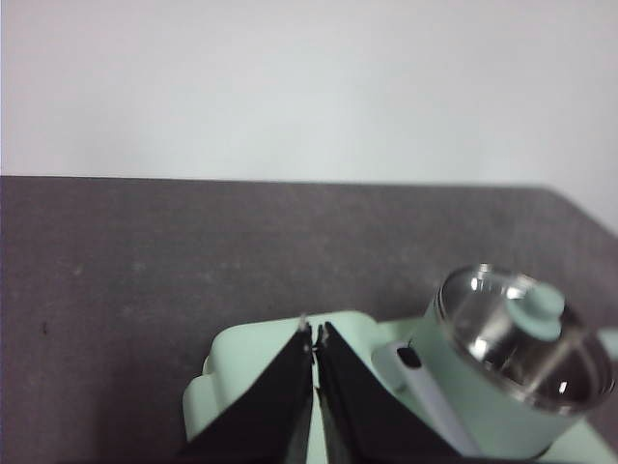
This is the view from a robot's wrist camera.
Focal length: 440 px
The camera is separated from the surface at column 225, row 137 by 26.7 inches.
Comparing the surface at column 514, row 110 and the surface at column 126, row 23, the smaller distance from the camera belongs to the surface at column 126, row 23.
For the surface at column 189, row 266 versus the surface at column 371, row 344, the deeper object is the surface at column 189, row 266.
Of the two, the surface at column 433, row 436 and the surface at column 238, row 24, the farther is the surface at column 238, row 24.
